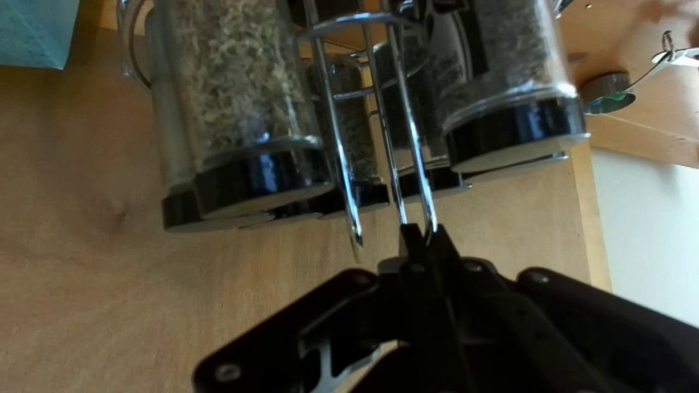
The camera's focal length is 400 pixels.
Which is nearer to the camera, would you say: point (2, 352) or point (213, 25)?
Point (213, 25)
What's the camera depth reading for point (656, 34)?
42.4 cm
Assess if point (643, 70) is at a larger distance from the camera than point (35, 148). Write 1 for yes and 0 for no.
1
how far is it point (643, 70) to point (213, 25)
54.6 cm
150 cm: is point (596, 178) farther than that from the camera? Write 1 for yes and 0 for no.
0
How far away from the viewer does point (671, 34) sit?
42.5 cm
